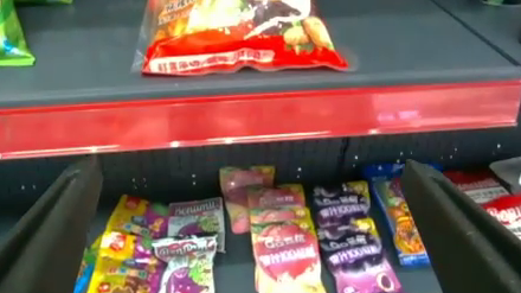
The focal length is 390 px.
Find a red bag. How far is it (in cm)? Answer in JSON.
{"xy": [243, 17], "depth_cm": 32.2}
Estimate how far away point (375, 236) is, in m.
0.71
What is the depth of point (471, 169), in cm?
84.6
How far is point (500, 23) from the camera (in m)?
0.41
